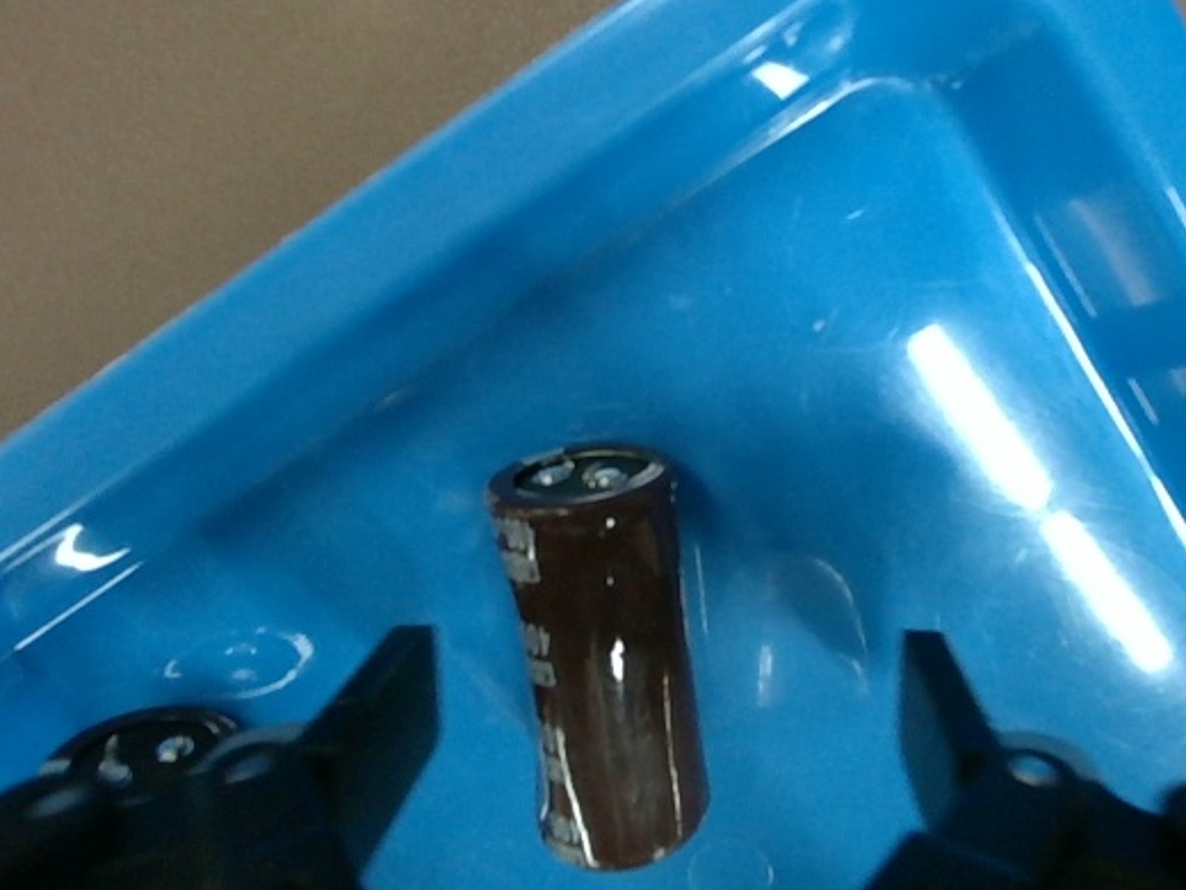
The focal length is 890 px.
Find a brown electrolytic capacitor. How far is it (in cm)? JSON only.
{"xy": [600, 651], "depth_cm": 12.9}
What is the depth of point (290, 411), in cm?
14.0
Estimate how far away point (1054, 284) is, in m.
0.15
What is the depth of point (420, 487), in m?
0.15
